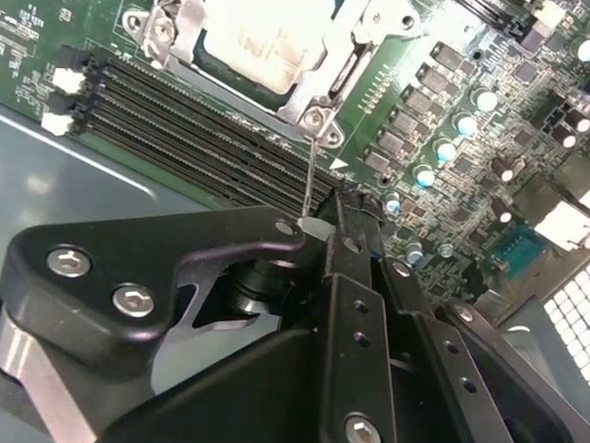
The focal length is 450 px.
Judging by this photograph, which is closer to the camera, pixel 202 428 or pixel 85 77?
pixel 202 428

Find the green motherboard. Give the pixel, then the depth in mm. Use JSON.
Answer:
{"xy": [489, 139], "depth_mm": 199}

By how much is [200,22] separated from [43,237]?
0.429 feet

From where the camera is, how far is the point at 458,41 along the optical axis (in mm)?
179

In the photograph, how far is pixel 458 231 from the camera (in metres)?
0.224

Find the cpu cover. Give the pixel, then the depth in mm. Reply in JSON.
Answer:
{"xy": [176, 19], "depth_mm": 179}

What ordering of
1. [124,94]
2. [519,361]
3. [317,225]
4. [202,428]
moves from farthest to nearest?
[124,94], [317,225], [519,361], [202,428]

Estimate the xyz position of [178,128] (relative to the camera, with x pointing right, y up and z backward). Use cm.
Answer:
(-5.2, 4.1, -20.5)

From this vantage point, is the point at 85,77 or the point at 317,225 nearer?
the point at 317,225

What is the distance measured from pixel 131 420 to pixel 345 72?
6.26 inches

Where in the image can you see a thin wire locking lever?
(311, 168)

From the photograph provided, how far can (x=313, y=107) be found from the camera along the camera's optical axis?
0.193m

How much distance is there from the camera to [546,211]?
187mm

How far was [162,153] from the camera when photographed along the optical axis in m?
0.213

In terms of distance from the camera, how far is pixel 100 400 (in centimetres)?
6.5

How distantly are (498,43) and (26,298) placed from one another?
18.5cm

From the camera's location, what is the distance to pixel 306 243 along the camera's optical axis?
0.386 feet

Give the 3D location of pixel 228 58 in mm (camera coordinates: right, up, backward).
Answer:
(-26, 65, -183)

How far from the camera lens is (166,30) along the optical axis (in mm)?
182

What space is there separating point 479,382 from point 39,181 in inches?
7.88
